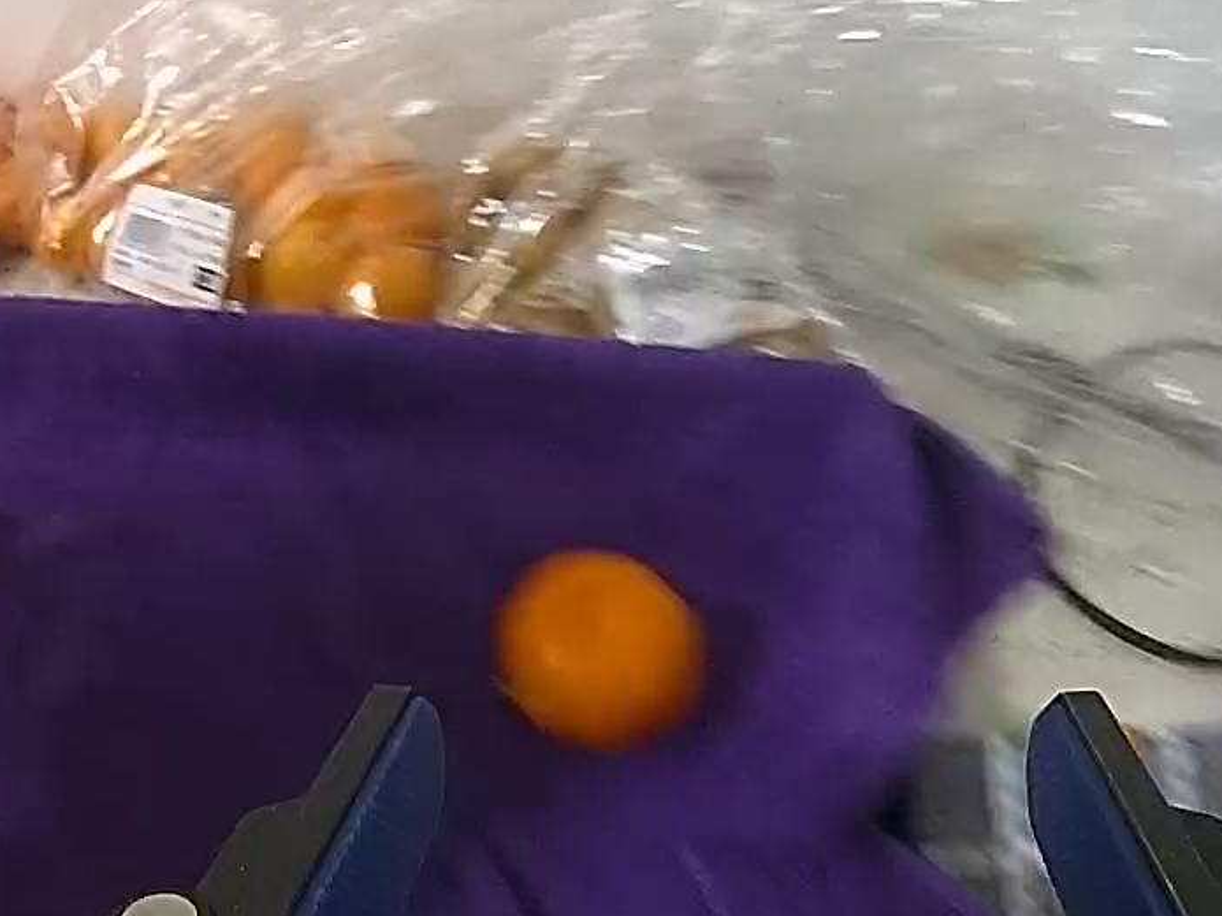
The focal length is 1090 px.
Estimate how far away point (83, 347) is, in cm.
27.8
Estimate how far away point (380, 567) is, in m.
0.26
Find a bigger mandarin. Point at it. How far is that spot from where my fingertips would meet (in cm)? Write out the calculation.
Where the fingertips would meet: at (744, 726), depth: about 12.9 cm
Bigger mandarin: at (602, 647), depth: about 21.5 cm
Forward = object depth - fingertip depth = 21.5 - 12.9 = 8.6 cm
Right of the fingertips: about -2.8 cm
Down from the fingertips: about 0.8 cm
Distance = sqrt(forward^2 + right^2 + down^2) = sqrt(8.6^2 + (-2.8)^2 + 0.8^2) = 9.1 cm
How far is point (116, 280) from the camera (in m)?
0.32
